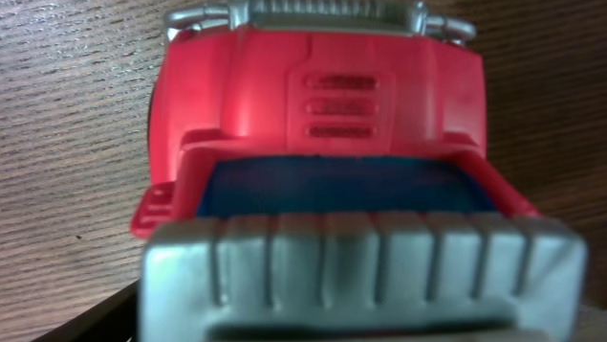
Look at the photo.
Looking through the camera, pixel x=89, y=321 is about 61 millimetres away.
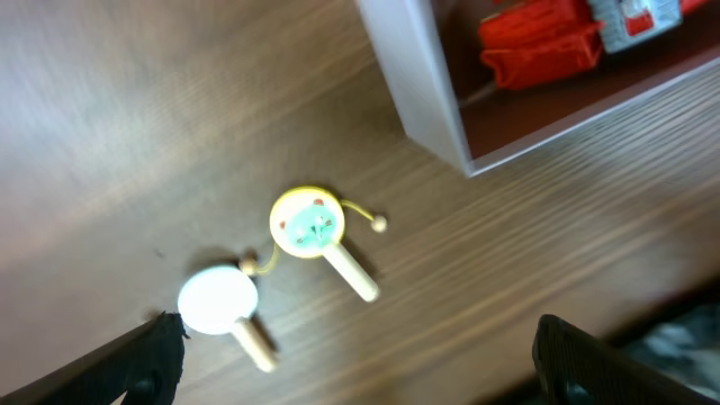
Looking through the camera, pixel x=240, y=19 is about 200 millimetres away.
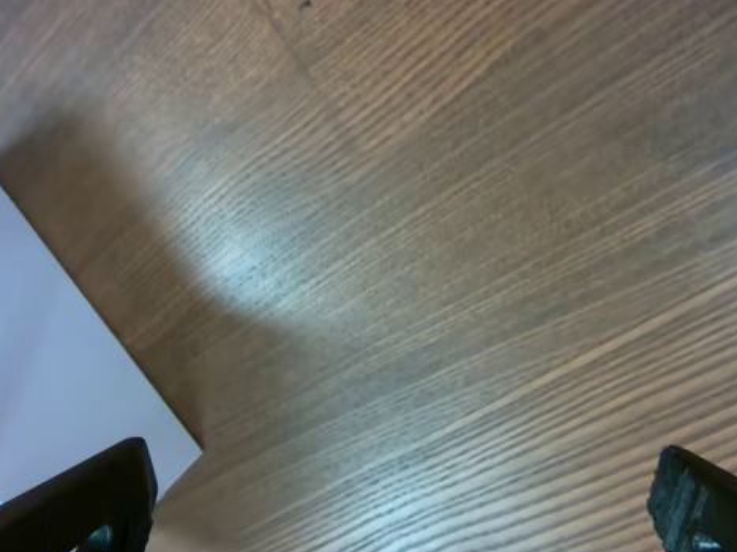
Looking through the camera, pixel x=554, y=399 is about 224 millimetres away.
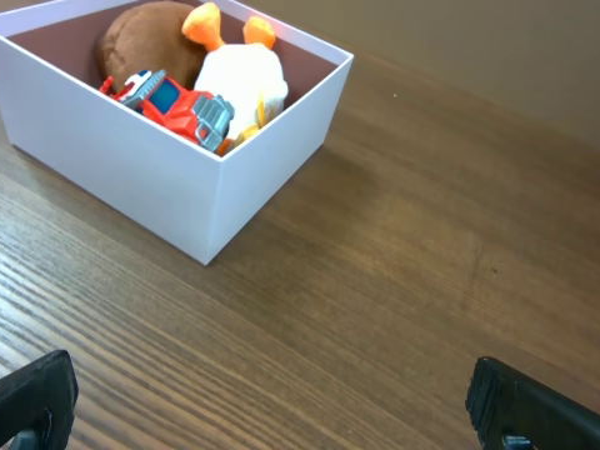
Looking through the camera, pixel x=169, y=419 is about 202 millimetres away.
